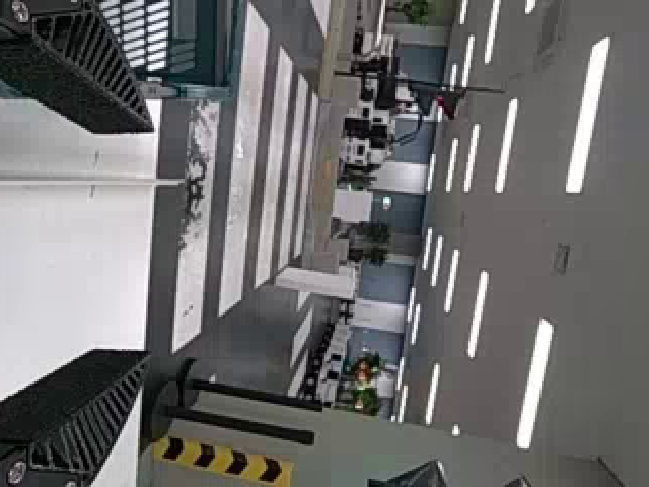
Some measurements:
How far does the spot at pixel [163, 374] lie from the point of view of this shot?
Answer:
245 centimeters
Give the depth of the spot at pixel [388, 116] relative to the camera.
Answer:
976 centimeters
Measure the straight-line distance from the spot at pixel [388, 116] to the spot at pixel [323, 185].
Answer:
340 centimeters
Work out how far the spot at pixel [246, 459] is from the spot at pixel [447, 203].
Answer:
880 centimeters
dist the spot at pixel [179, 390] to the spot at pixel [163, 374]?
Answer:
28 centimeters
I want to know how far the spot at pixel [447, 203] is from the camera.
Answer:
1029 centimeters
